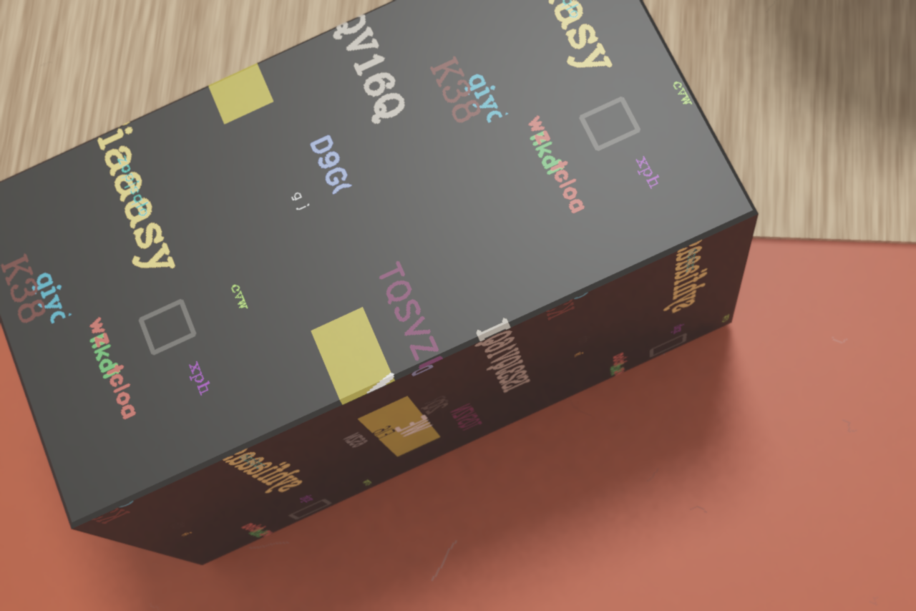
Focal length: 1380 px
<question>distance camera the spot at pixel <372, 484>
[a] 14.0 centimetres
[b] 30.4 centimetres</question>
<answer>b</answer>
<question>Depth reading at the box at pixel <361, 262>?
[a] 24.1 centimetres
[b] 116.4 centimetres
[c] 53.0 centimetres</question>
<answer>a</answer>
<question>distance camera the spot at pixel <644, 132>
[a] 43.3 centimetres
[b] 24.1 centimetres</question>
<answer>b</answer>
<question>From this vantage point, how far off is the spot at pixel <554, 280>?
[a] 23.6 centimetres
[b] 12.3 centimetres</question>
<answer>a</answer>
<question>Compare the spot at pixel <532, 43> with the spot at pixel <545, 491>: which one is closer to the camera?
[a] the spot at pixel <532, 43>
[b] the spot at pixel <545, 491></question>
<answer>a</answer>
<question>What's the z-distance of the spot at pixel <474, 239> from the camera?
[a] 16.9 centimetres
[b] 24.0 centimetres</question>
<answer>b</answer>
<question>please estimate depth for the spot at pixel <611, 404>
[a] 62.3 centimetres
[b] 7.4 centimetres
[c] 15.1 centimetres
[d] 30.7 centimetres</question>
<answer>d</answer>
